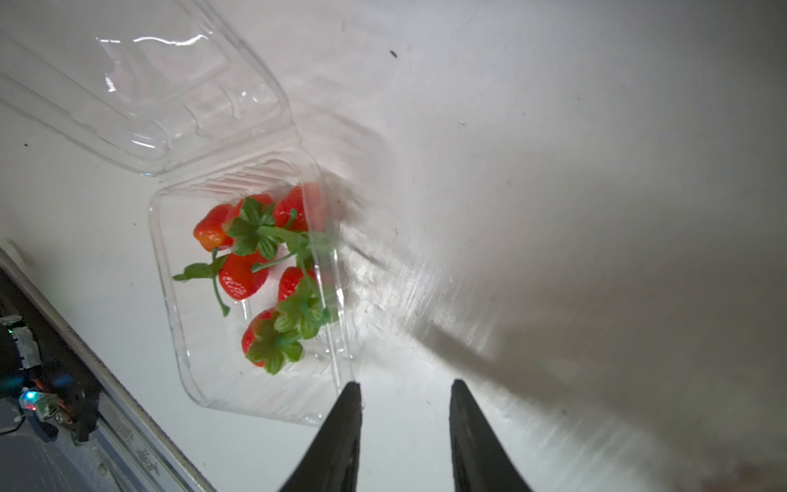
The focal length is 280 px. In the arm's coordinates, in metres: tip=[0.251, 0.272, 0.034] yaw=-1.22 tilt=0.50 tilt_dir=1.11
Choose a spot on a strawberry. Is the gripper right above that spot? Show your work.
Strawberry: at (211, 236)
Where the gripper would land: (418, 360)
Gap right in the picture ~ -0.106 m
Gap up in the picture ~ 0.048 m
Picture right, in the arm's axes = (cos(yaw), sin(yaw)) = (cos(-1.22), sin(-1.22)) = (0.344, -0.939)
Picture up, in the arm's axes = (-sin(yaw), cos(yaw)) = (0.939, 0.344)
Move = gap right * picture right + gap up * picture up = -0.106 * (0.344, -0.939) + 0.048 * (0.939, 0.344) = (0.009, 0.116) m
Target = tip + move = (0.251, 0.272) + (0.009, 0.116) = (0.260, 0.388) m
Distance to move = sqrt(0.009**2 + 0.116**2) = 0.116 m
Lined up (within 0.02 m)? 0.116 >= 0.02, so no
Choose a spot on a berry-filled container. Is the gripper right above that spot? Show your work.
Berry-filled container: at (143, 77)
Where the gripper would land: (418, 360)
Gap right in the picture ~ -0.163 m
Gap up in the picture ~ 0.131 m
Picture right, in the arm's axes = (cos(yaw), sin(yaw)) = (cos(-1.22), sin(-1.22)) = (0.344, -0.939)
Picture up, in the arm's axes = (-sin(yaw), cos(yaw)) = (0.939, 0.344)
Move = gap right * picture right + gap up * picture up = -0.163 * (0.344, -0.939) + 0.131 * (0.939, 0.344) = (0.067, 0.198) m
Target = tip + move = (0.251, 0.272) + (0.067, 0.198) = (0.318, 0.470) m
Distance to move = sqrt(0.067**2 + 0.198**2) = 0.209 m
Lined up (within 0.02 m)? 0.209 >= 0.02, so no
